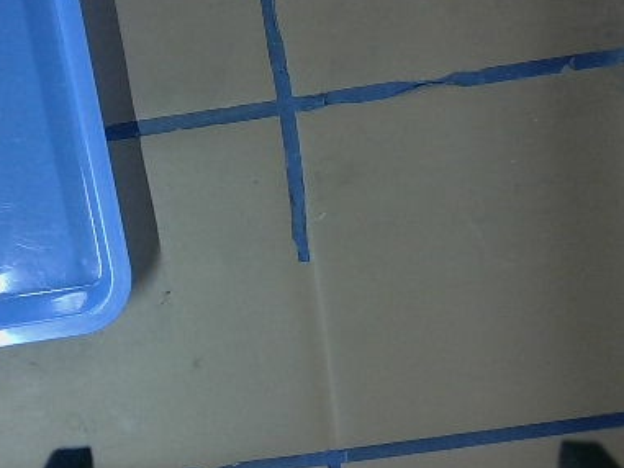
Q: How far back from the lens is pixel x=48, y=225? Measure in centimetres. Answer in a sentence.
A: Pixel x=48, y=225 lies at roughly 48.7 centimetres from the camera.
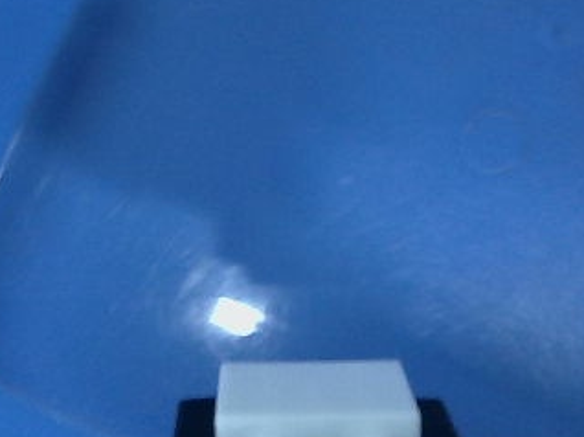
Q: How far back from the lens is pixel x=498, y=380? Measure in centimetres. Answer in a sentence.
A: Pixel x=498, y=380 lies at roughly 22.9 centimetres from the camera.
